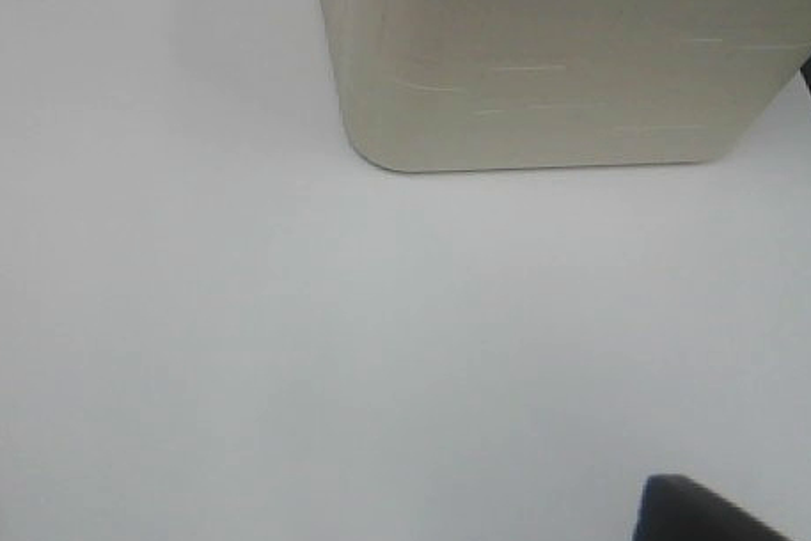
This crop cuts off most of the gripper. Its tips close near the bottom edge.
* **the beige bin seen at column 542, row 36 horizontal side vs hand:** Right
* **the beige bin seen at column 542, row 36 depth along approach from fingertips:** 0.287 m
